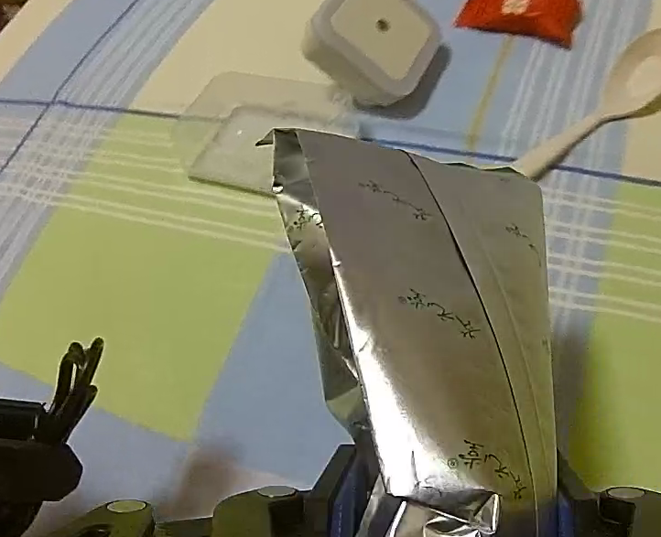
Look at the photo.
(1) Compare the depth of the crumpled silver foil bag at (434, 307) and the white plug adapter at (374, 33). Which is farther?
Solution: The white plug adapter.
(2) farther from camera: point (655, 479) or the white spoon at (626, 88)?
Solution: The white spoon at (626, 88).
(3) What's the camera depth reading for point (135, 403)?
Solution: 29.5 centimetres.
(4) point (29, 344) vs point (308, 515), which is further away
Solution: Point (29, 344).
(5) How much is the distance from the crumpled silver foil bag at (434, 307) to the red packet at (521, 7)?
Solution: 30.5 centimetres.
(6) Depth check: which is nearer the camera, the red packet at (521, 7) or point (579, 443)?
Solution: Point (579, 443).
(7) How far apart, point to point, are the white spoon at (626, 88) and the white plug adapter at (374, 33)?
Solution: 13.6 centimetres.
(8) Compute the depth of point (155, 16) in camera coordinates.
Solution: 46.9 centimetres.
